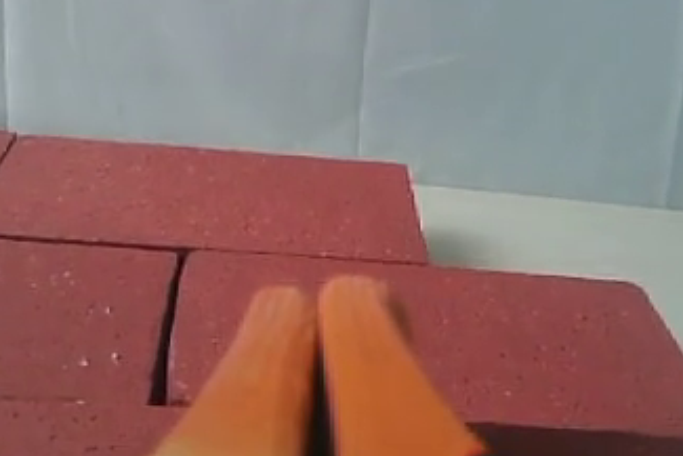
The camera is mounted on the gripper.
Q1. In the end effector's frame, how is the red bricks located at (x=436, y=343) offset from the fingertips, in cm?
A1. Go 5.1 centimeters right, 19.3 centimeters down and 28.5 centimeters forward.

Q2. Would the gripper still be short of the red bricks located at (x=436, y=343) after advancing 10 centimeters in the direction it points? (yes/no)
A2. Yes

